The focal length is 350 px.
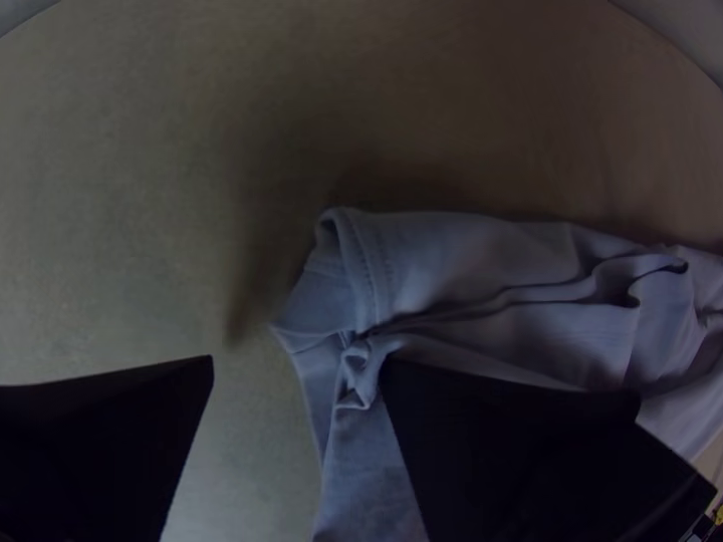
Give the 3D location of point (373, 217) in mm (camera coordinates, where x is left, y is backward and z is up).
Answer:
(-4, -111, 17)

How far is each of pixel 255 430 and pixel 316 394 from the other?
0.031m

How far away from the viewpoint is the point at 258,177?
0.379 feet

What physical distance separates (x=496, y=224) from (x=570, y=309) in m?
0.049

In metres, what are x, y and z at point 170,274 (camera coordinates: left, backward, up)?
(0.069, -0.112, -0.001)

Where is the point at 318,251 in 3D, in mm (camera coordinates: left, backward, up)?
(14, -111, 6)

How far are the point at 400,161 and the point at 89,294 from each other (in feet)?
0.436

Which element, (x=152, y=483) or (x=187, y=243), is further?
(x=187, y=243)

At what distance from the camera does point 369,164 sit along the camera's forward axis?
12.1 cm

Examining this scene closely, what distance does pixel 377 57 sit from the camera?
120 mm

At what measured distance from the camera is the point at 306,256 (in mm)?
119

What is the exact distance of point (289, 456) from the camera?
0.123m

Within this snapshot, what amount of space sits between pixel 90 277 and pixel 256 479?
0.109 meters

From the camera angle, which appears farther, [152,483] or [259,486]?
[259,486]

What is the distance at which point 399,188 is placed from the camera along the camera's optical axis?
12.3 cm

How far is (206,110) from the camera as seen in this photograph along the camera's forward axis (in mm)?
111

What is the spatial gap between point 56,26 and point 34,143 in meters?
0.074

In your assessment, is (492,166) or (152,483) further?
(492,166)

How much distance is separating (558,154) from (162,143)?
6.59 inches

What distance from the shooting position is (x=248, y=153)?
114mm

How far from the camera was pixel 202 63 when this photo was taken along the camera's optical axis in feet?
0.362
